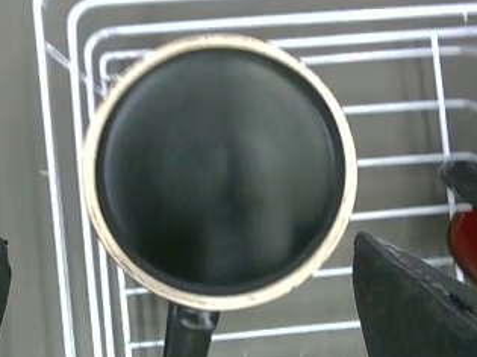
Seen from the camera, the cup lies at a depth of 219 millimetres.
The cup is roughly 101 millimetres across.
